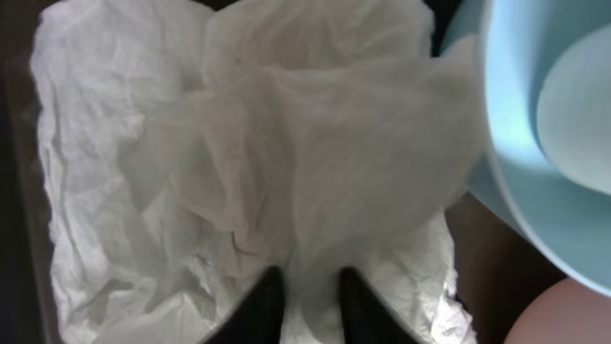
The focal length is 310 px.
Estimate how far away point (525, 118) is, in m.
0.113
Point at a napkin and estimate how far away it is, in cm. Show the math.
Location: (248, 163)
Edges: (43, 172), (469, 172)
Size in the image = 469 - 43 = 426 px
True size: about 13.4 cm
Depth = focal length * true size / size in the image = 310 * 13.4 / 426 = 9.8 cm
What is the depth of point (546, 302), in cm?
11.9
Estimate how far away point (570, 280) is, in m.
0.120
